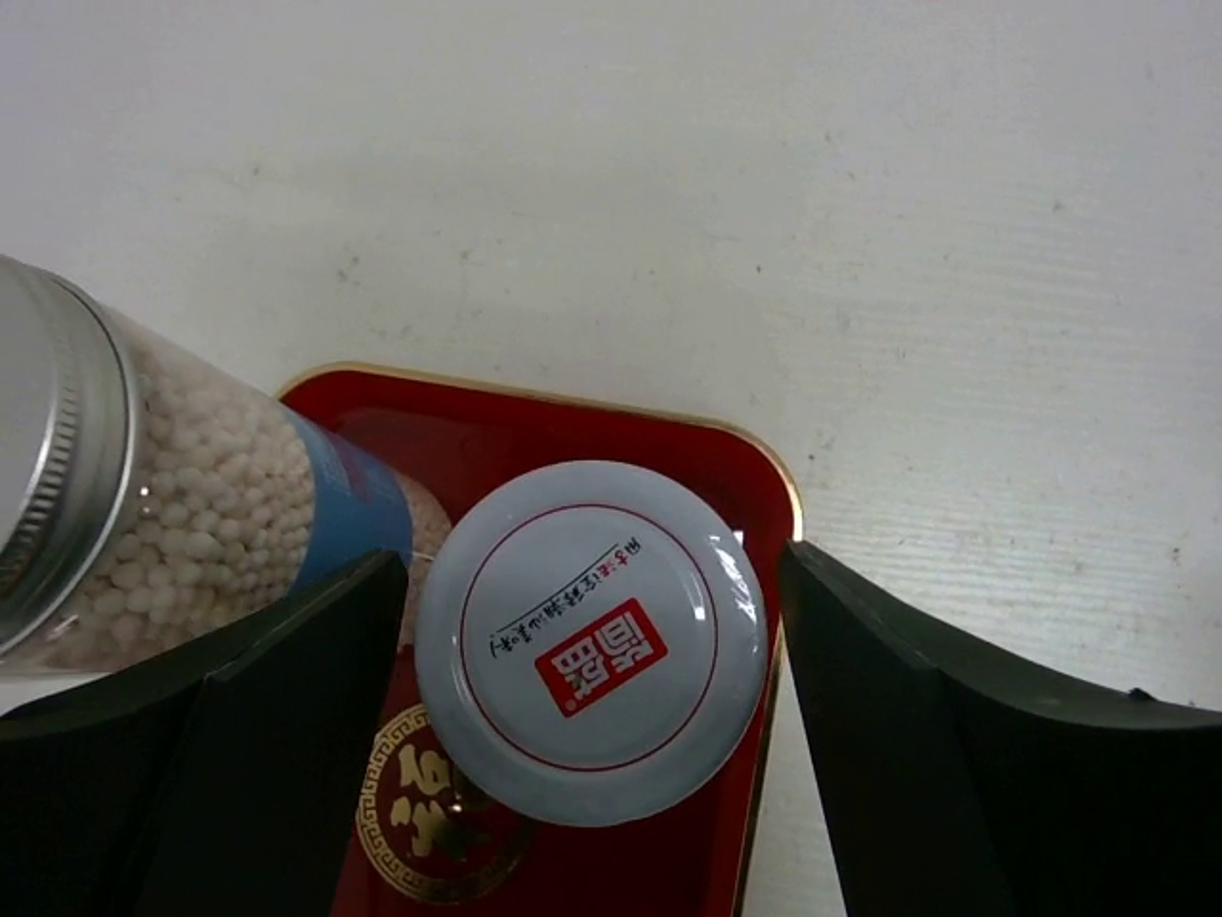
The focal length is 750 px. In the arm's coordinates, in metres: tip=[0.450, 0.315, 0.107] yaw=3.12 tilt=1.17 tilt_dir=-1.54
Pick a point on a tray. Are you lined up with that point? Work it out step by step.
Tray: at (464, 438)
Where the gripper would land if lowered vertically: (589, 562)
Offset right in the image ≈ -0.053 m
Offset up in the image ≈ 0.055 m
Image right, in the arm's axes = (cos(yaw), sin(yaw)) = (cos(3.12), sin(3.12)) = (-1.000, 0.022)
Image up, in the arm's axes = (-sin(yaw), cos(yaw)) = (-0.022, -1.000)
Move = offset right × image right + offset up × image up = -0.053 × (-1.000, 0.022) + 0.055 × (-0.022, -1.000) = (0.052, -0.056) m
Target = tip + move = (0.450, 0.315) + (0.052, -0.056) = (0.502, 0.259) m
Length of the move = √(0.052² + (-0.056)²) = 0.076 m
Lined up (within 0.02 m)? 0.076 ≥ 0.02, so no
